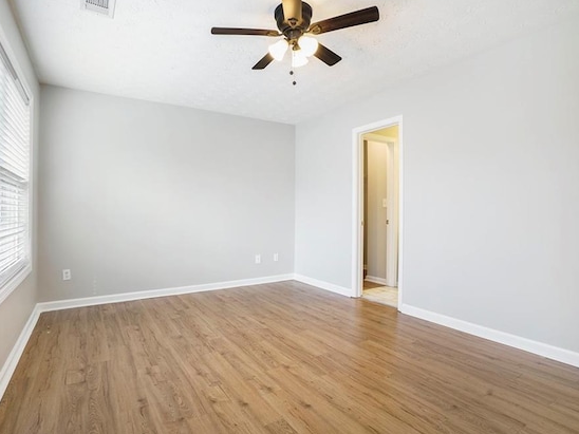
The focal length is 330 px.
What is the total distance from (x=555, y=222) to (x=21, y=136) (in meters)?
4.26

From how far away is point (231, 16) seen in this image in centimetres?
233

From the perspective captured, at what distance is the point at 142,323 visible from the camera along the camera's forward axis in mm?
3181

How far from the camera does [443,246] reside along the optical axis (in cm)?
321

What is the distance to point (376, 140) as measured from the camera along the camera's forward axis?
464 cm

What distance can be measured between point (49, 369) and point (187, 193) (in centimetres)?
252

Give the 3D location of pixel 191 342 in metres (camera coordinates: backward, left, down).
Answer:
(-2.75, 0.82, 1.05)

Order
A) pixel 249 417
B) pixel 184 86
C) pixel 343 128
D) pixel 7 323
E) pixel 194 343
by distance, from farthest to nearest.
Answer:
pixel 343 128 > pixel 184 86 > pixel 194 343 > pixel 7 323 > pixel 249 417

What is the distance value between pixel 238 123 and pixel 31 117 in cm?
242

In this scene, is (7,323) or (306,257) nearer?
(7,323)

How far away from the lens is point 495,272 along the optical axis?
281 centimetres

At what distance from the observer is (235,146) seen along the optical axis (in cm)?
473

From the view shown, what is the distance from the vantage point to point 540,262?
8.35 feet

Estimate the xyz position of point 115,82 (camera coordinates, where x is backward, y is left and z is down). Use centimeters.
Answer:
(-349, 186, -144)

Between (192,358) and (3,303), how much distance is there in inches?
50.3

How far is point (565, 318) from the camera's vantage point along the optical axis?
7.95 ft

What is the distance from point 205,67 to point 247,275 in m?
2.89

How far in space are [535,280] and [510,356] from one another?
61cm

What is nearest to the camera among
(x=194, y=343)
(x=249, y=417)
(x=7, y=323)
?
(x=249, y=417)

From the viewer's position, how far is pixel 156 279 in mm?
4170

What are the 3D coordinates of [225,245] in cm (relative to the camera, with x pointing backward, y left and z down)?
(-467, 91, 40)

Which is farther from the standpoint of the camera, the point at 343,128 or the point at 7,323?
the point at 343,128

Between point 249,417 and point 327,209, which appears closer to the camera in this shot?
point 249,417
